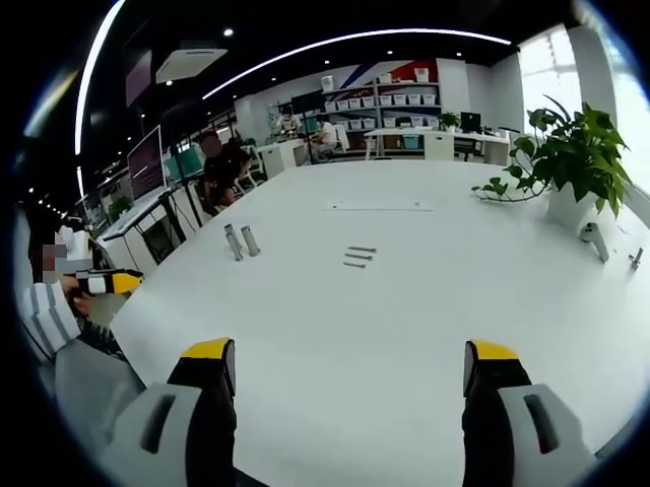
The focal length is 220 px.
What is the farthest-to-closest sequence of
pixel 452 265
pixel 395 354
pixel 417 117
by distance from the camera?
pixel 417 117, pixel 452 265, pixel 395 354

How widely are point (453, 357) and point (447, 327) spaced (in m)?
0.044

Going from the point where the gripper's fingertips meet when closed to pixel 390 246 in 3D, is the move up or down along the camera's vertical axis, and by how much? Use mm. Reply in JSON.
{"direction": "up", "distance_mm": 66}

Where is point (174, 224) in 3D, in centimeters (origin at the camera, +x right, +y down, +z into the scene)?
(-73.1, -10.4, 74.1)

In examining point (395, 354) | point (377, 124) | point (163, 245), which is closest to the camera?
point (395, 354)

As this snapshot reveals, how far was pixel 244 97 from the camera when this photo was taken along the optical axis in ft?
14.719

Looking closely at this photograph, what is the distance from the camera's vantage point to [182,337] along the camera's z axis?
0.865ft

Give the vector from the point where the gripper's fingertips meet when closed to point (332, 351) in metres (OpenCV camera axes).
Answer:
(-0.012, 0.061, 0.109)

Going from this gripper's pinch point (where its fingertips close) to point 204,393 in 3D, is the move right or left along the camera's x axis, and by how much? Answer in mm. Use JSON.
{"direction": "left", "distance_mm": 74}

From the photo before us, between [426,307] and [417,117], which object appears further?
[417,117]

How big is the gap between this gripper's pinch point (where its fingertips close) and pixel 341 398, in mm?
110

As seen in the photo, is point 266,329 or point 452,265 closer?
point 266,329

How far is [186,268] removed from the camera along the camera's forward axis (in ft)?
1.440

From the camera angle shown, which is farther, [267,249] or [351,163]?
[351,163]

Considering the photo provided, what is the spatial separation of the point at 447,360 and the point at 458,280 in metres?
0.138

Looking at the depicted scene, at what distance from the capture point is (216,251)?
0.485 meters

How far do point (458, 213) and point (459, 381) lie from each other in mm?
401

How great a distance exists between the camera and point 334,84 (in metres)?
4.348

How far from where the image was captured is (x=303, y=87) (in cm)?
437.7

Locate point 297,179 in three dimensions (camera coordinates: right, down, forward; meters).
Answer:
(-0.192, -0.313, 0.924)

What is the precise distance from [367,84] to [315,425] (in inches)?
229.53

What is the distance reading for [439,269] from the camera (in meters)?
0.321

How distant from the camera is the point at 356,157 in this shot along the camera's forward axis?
4.488m

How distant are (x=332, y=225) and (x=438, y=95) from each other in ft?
16.648

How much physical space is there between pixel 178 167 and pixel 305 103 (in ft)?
8.966

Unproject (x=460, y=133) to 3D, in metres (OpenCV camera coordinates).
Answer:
(1.753, -1.667, 2.432)

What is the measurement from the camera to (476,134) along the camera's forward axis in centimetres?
237.1
